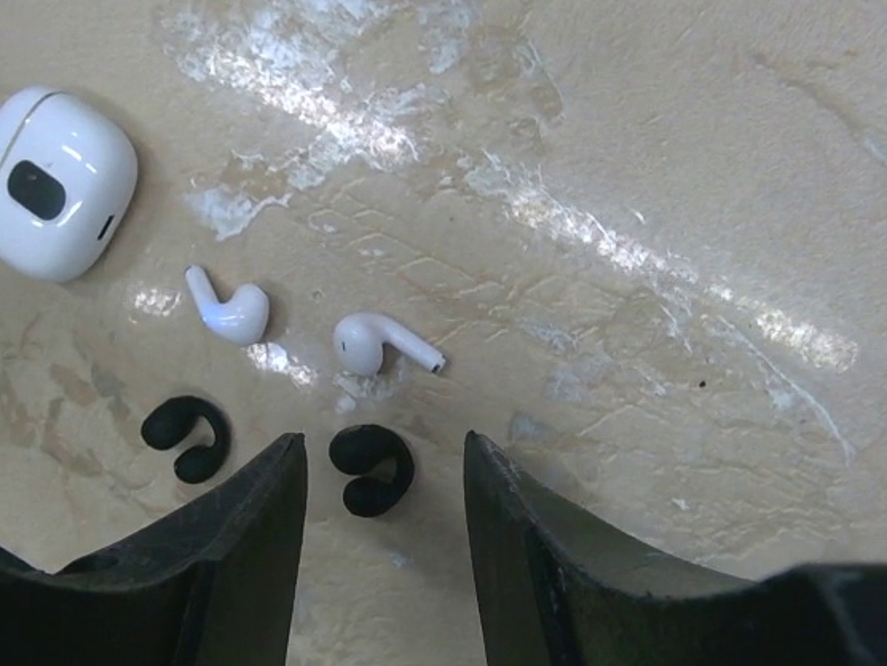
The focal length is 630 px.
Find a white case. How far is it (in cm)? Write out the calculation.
Pixel: (50, 181)
Edge pixels: (9, 262), (88, 105)
Size in pixels = sqrt((88 - 9)**2 + (262 - 105)**2) = 176 px
Actual size ~ 5.1 cm
Distance = focal length * actual size / size in pixels = 630 * 5.1 / 176 = 18.3 cm
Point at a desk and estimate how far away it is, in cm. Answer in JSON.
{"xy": [664, 171], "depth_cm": 16.5}
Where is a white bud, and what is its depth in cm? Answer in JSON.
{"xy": [230, 307], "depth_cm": 18.0}
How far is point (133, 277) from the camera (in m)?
0.199
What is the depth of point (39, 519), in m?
0.215
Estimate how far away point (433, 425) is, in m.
0.184
